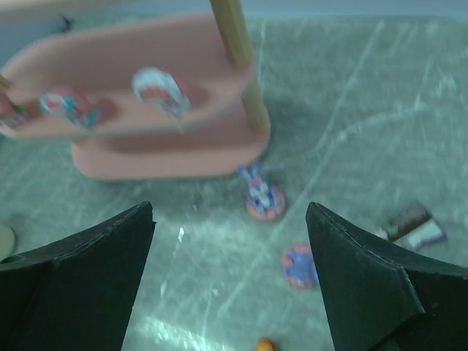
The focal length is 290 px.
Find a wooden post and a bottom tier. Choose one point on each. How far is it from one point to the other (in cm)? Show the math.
Wooden post: at (241, 47), depth ≈ 32.9 cm
Bottom tier: at (210, 151), depth ≈ 50.4 cm
Difference across the image ≈ 11.9 cm
Depth difference = 50.4 − 32.9 = 17.5 cm
Total distance = √(difference across the image² + depth difference²) = √(11.9² + 17.5²) = 21.2 cm
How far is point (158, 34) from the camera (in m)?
0.396
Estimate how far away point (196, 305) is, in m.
0.440
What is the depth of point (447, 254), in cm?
39.6
